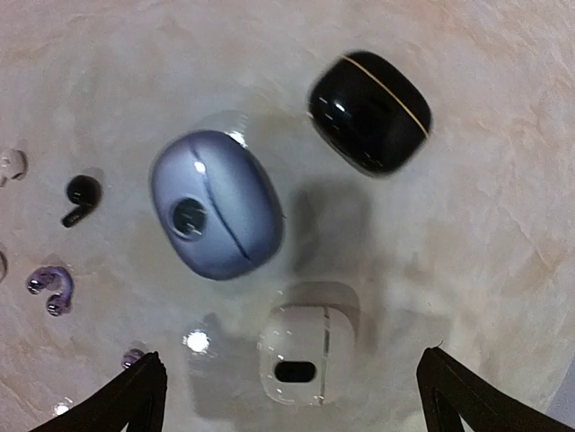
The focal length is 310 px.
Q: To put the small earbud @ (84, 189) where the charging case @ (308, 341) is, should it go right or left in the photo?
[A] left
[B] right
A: [B] right
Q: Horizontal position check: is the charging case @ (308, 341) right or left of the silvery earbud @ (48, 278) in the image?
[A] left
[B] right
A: [B] right
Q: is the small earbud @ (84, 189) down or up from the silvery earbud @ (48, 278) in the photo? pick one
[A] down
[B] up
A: [B] up
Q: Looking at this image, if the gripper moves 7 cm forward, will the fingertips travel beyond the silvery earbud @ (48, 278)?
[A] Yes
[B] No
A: [A] Yes
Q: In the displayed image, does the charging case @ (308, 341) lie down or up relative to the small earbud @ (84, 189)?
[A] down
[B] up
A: [A] down
